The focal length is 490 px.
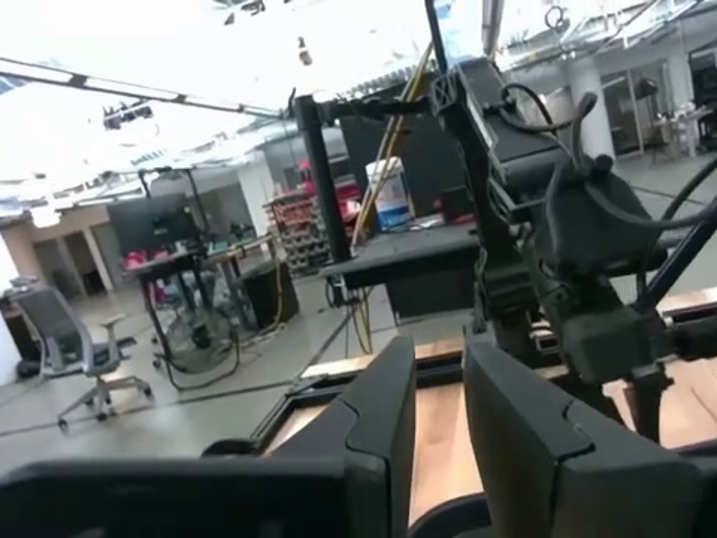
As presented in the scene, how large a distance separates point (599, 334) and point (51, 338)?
4.188 metres

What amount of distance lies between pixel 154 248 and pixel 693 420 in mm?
4014

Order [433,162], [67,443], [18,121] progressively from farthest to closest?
[18,121] > [67,443] > [433,162]

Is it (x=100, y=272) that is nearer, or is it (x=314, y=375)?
(x=314, y=375)

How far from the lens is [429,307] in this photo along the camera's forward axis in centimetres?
343.5

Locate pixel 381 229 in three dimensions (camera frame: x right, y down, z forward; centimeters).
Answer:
(7.2, -11.7, 143.6)

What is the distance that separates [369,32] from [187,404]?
11.689ft

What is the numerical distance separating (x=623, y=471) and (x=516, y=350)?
2.216 feet

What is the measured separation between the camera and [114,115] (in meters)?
5.182

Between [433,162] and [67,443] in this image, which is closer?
[433,162]

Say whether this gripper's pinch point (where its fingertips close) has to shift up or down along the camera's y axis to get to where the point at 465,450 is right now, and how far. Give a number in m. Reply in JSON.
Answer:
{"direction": "down", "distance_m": 0.189}

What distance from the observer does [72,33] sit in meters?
3.822

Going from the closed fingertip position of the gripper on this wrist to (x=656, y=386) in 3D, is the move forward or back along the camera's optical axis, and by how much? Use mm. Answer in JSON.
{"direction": "forward", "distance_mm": 221}

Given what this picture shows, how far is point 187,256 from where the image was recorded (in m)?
3.982

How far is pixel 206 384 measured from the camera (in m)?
3.710

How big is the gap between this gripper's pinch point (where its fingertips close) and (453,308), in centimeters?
336.7

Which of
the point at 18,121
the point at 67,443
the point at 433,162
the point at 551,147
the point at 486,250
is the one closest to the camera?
the point at 551,147

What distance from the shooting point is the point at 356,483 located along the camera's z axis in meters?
0.037

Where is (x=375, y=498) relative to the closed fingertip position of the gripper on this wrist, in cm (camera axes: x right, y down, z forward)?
(-1.7, 0.3, -6.1)

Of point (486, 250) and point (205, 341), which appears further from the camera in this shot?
point (205, 341)

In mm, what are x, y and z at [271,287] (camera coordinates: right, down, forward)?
(-805, 175, 4605)

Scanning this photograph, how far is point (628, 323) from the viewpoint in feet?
0.999

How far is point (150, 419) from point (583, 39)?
5024 mm

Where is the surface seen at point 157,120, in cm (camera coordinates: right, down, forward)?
(-210.9, -157.2, 528.0)

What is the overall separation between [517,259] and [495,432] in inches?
23.55

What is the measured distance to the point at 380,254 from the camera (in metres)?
1.119

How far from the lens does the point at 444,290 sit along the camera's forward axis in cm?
338.5
